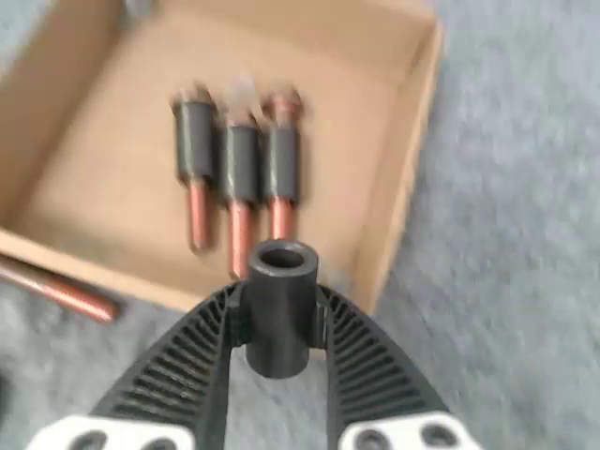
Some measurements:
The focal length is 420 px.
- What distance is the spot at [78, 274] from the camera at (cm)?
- About 14.4 cm
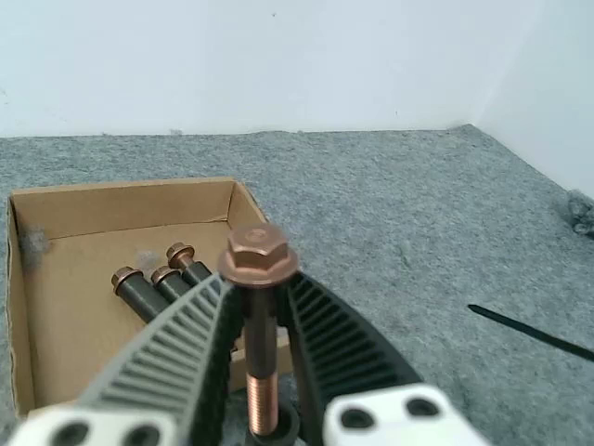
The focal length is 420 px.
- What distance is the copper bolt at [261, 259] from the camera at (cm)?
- About 10.7 cm
